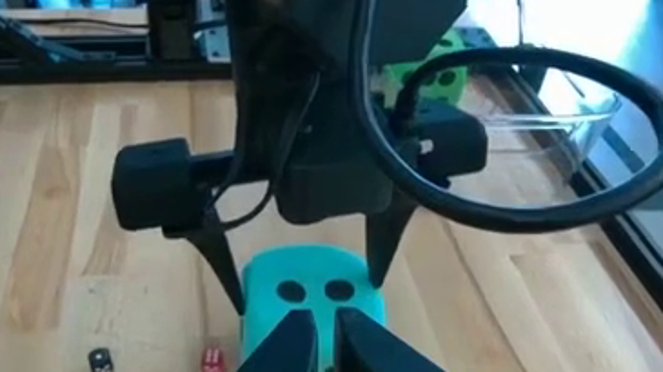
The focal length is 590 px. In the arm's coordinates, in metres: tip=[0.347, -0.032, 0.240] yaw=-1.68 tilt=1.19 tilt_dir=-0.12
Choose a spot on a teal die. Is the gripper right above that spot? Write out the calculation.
Teal die: at (300, 278)
Where the gripper would land: below the image
Error right in the image ≈ 0.005 m
Error up in the image ≈ 0.178 m
Image right, in the arm's axes = (cos(yaw), sin(yaw)) = (cos(-1.68), sin(-1.68)) = (-0.109, -0.994)
Image up, in the arm's axes = (-sin(yaw), cos(yaw)) = (0.994, -0.109)
Move = error right · image right + error up · image up = 0.005 · (-0.109, -0.994) + 0.178 · (0.994, -0.109) = (0.176, -0.024) m
Target = tip + move = (0.347, -0.032) + (0.176, -0.024) = (0.523, -0.056) m
Length of the move = √(0.176² + (-0.024)²) = 0.178 m
Lined up (within 0.02 m)? 0.178 ≥ 0.02, so no
